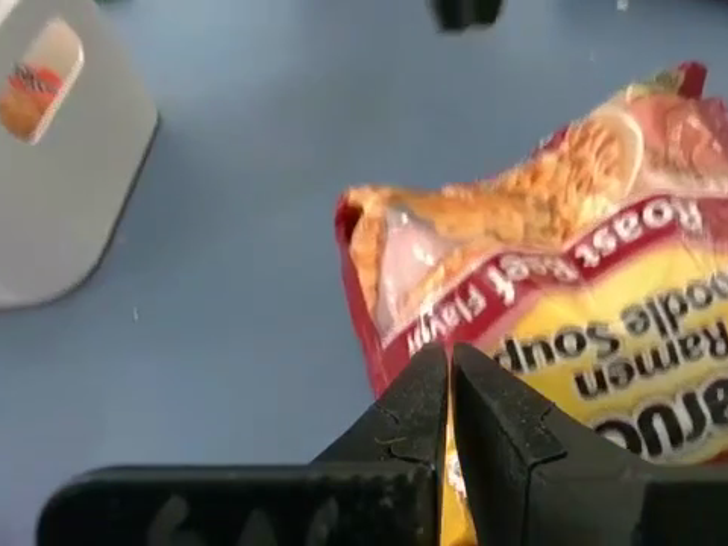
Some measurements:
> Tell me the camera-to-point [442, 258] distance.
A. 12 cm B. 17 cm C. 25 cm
A.
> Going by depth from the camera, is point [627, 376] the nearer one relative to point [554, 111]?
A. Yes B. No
A.
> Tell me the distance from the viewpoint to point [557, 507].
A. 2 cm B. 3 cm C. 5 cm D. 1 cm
C.
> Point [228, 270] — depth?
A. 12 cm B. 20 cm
B.
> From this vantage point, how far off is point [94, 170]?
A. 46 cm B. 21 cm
B.
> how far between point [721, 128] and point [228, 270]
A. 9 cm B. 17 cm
B.
